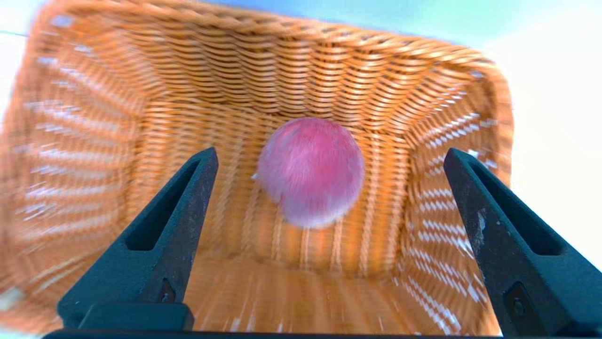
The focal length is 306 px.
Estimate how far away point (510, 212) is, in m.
0.088
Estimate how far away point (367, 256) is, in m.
0.252
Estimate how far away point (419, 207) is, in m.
0.245
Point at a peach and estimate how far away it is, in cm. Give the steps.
Location: (311, 171)
Edges: (280, 127), (345, 212)
Span in the image = sqrt((345 - 280)^2 + (212 - 127)^2) = 107 px
Actual span ≈ 7.1 cm
Depth = focal length * actual span / span in the image = 306 * 7.1 / 107 = 20.3 cm
